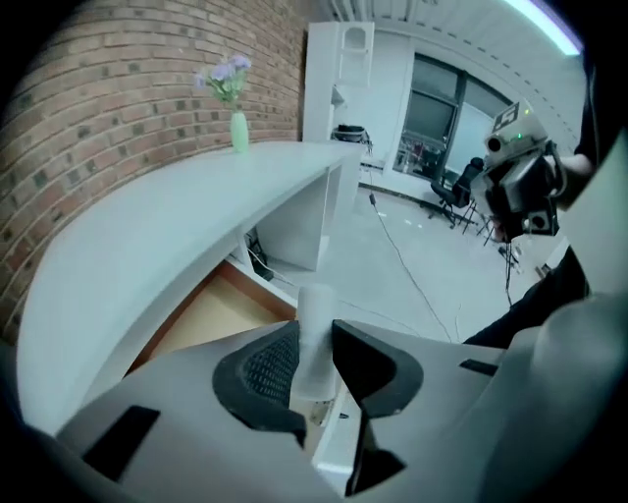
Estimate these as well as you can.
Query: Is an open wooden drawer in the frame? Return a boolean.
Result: True
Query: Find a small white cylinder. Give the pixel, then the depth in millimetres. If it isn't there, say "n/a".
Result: (317, 300), 116 mm
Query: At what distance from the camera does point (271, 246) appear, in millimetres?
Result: 1111
